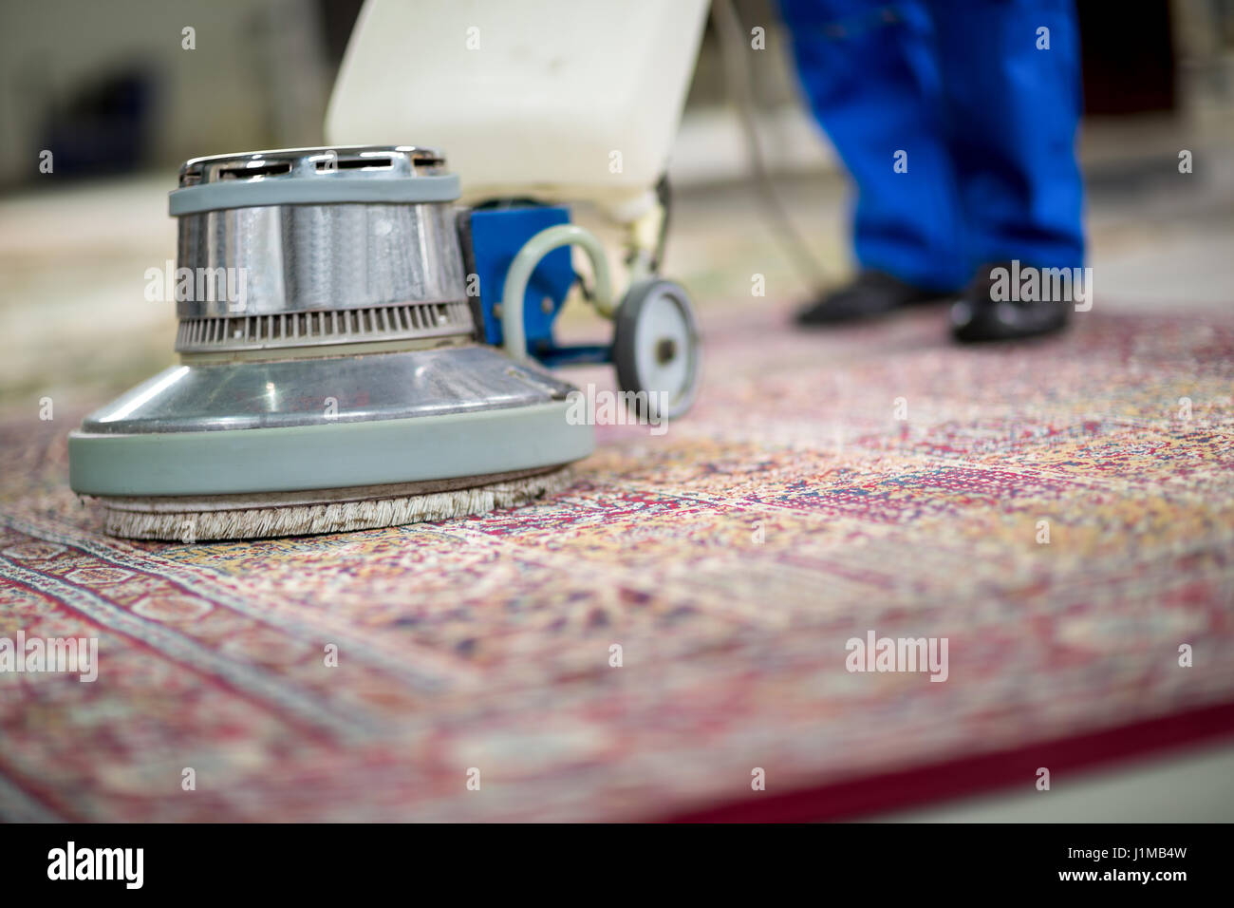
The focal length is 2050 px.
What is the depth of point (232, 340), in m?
1.724
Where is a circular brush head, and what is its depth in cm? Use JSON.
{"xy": [322, 508], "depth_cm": 168.8}
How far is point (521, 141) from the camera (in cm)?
187.4
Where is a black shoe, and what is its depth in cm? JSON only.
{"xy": [865, 299], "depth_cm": 282.0}
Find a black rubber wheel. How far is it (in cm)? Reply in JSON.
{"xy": [657, 349], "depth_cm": 192.4}
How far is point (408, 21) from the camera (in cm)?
195.4
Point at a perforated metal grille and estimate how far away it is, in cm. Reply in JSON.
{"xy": [324, 327], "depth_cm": 171.7}
